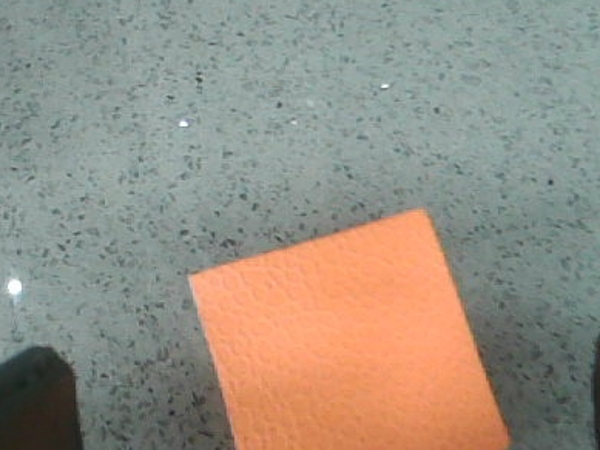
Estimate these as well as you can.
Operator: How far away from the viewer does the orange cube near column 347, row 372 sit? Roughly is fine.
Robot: 7in.
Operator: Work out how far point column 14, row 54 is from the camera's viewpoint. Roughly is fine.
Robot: 10in.
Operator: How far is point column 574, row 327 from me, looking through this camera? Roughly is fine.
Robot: 9in.
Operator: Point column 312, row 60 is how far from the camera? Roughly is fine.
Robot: 11in.
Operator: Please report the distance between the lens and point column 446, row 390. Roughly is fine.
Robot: 7in.
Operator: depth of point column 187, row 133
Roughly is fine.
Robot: 10in.
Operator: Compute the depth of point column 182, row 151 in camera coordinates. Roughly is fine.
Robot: 10in.
